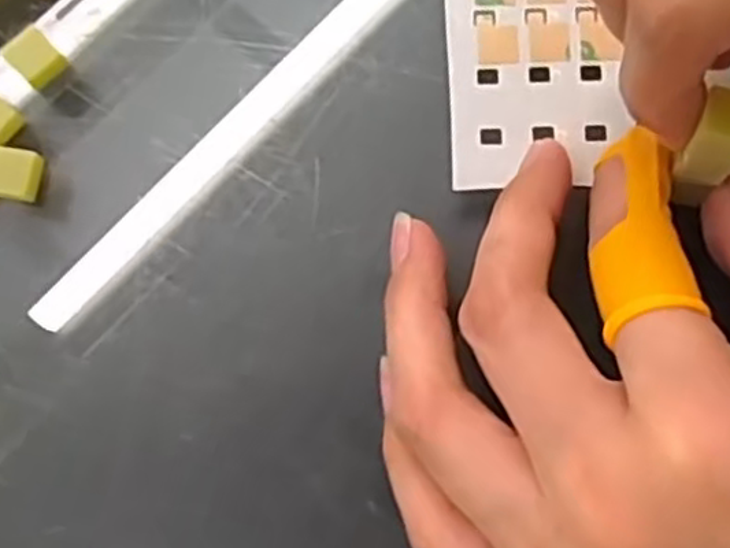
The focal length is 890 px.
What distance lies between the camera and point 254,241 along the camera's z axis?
981 millimetres

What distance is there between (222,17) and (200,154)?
8.12 inches

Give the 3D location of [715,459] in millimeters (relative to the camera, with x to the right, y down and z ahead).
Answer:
(56, 30, 136)

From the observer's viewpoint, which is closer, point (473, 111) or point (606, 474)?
point (606, 474)

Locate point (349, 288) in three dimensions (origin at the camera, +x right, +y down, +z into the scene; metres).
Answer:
(-0.016, 0.017, 1.052)

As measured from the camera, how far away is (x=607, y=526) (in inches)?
5.74

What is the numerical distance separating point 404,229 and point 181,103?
0.92 metres

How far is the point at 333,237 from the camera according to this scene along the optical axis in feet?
3.35

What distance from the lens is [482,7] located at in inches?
8.22

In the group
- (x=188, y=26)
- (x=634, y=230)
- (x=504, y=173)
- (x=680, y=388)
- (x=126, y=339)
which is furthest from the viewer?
(x=188, y=26)

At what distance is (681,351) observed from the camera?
0.15m

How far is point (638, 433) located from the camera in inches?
5.62

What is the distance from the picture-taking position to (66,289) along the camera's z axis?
2.882ft

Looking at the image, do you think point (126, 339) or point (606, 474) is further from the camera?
point (126, 339)

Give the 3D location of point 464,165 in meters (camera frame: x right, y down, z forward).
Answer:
(0.023, -0.025, 0.200)

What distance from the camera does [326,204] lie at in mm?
1006

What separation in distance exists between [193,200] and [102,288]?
12.6cm

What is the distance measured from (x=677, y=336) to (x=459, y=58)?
0.293ft

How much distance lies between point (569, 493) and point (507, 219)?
0.179 ft

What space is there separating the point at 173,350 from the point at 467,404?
82.6 centimetres

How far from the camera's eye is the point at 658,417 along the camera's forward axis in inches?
5.59

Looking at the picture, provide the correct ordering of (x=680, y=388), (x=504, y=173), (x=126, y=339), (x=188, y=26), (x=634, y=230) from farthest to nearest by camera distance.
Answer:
(x=188, y=26) > (x=126, y=339) > (x=504, y=173) > (x=634, y=230) > (x=680, y=388)

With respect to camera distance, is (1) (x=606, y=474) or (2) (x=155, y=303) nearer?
(1) (x=606, y=474)
